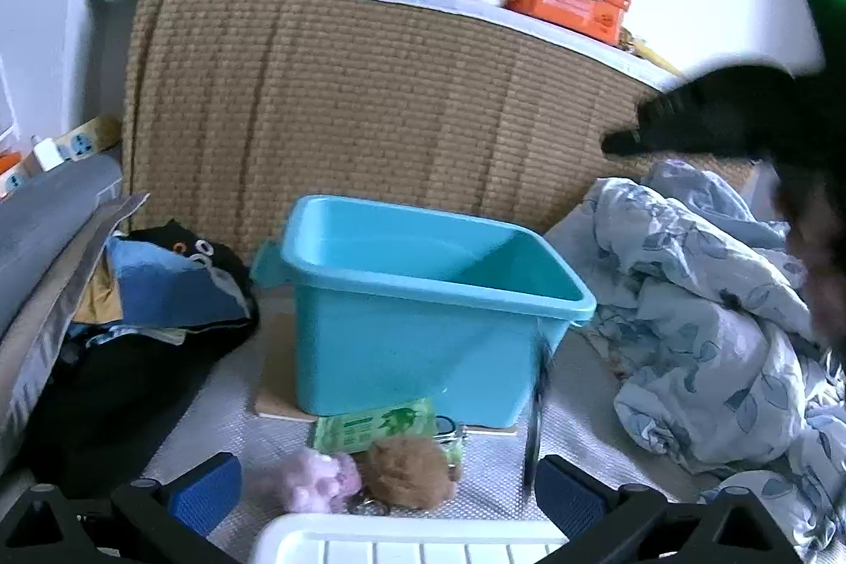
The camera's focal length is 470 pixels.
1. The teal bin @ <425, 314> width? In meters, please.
Best guess: 0.223 m.
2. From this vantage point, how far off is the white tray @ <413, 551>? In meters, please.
0.294 m.
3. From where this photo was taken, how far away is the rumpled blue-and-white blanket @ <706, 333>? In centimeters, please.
Estimated at 40.9 cm.
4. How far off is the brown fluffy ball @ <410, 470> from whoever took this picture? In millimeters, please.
325 mm.
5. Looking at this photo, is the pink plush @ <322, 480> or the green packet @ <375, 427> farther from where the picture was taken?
Farther: the green packet
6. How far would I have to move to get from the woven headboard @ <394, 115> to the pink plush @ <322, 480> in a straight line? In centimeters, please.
The distance is about 48.5 cm.
